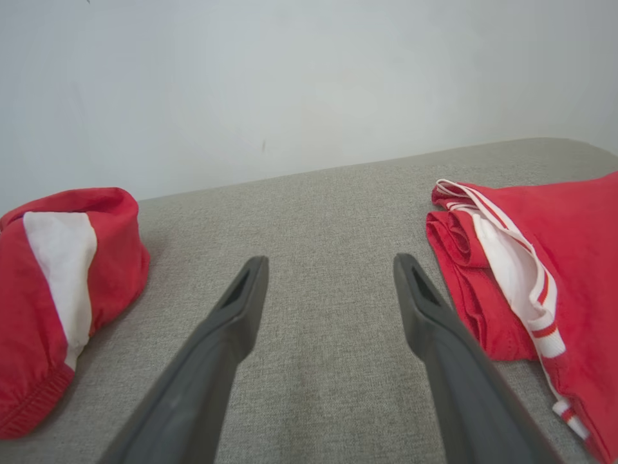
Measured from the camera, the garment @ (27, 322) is 18 cm away.
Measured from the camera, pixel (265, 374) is 17 cm away.
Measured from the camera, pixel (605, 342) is 12 cm away.
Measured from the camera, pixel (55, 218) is 21 cm away.
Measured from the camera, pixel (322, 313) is 19 cm away.
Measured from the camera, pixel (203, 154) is 54 cm away.
